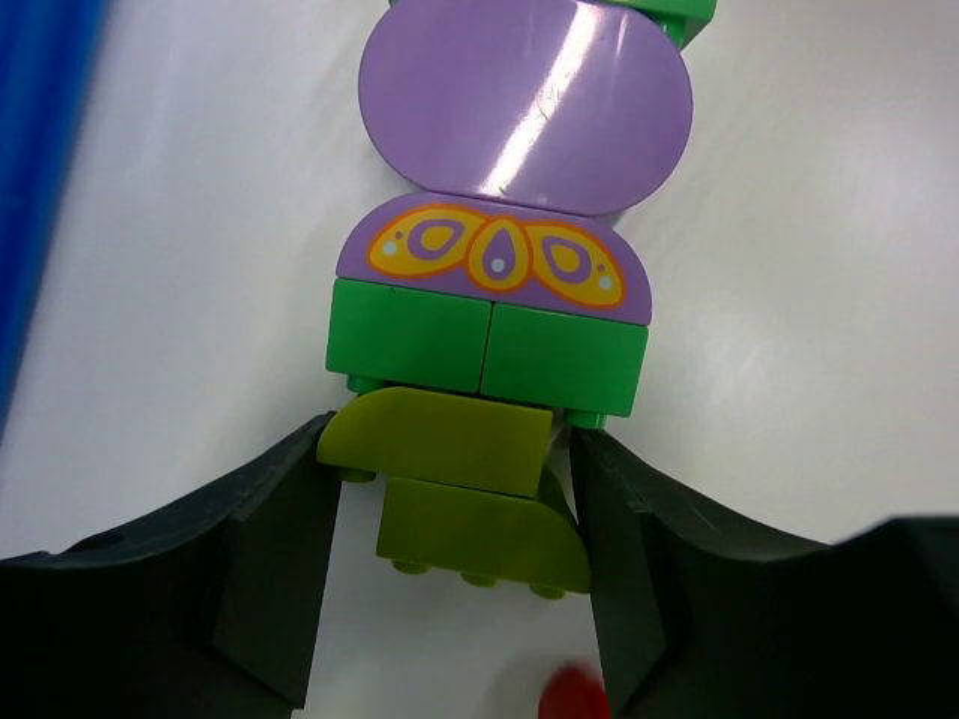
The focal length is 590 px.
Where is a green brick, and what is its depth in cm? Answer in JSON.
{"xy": [400, 336], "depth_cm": 11.7}
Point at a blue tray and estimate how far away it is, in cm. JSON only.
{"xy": [48, 36], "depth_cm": 12.6}
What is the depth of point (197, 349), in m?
0.15
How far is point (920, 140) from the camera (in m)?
0.14
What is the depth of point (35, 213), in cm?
13.9
